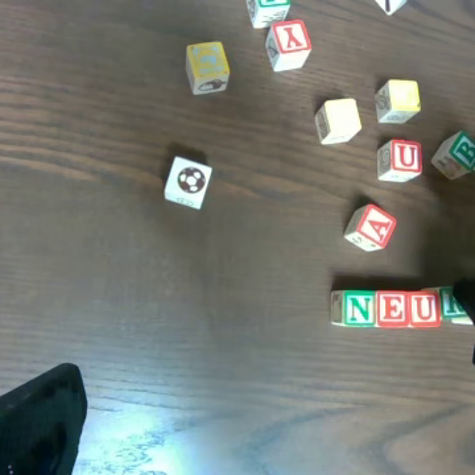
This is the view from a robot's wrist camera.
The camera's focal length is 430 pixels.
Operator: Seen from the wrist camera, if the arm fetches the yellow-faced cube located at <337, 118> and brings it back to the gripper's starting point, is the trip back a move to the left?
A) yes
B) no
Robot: A)
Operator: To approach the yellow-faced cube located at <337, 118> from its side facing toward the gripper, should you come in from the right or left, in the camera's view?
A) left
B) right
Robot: A)
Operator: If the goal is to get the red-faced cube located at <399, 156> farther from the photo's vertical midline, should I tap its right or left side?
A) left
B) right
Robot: A)
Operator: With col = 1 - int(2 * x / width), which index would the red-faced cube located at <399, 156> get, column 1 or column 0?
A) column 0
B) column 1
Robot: A)
